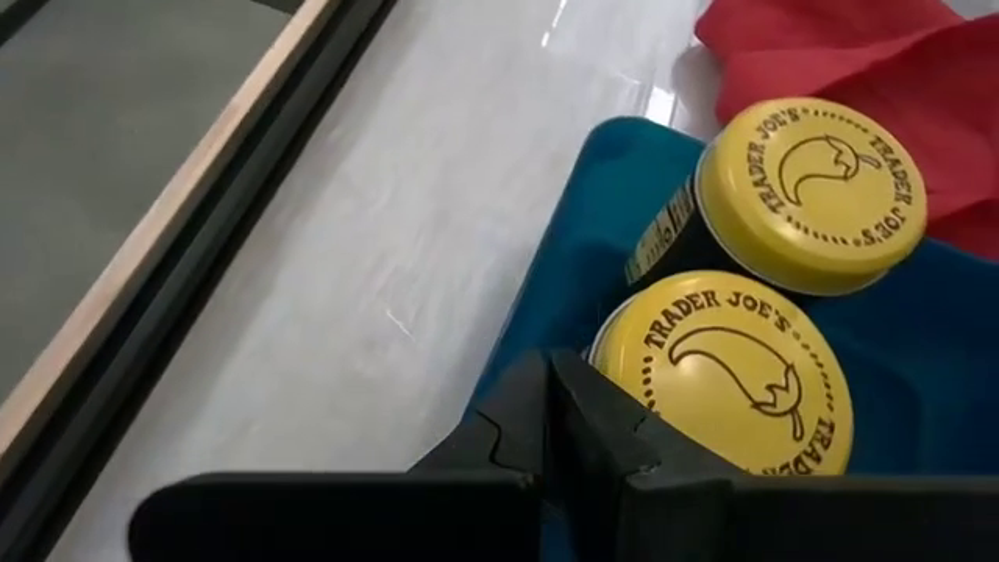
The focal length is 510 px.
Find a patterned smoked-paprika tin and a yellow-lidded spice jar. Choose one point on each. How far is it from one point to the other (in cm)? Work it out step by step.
Patterned smoked-paprika tin: at (796, 211), depth ≈ 11.0 cm
Yellow-lidded spice jar: at (709, 345), depth ≈ 9.6 cm
Difference in the image plane ≈ 3.8 cm
Depth difference = 11.0 - 9.6 = 1.4 cm
Straight-line distance = sqrt(difference in the image plane^2 + depth difference^2) = sqrt(3.8^2 + 1.4^2) = 4.0 cm
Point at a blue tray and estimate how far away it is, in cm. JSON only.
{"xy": [907, 330], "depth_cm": 19.9}
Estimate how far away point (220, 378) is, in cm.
19.1
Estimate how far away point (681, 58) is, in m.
0.283
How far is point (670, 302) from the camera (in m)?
0.099
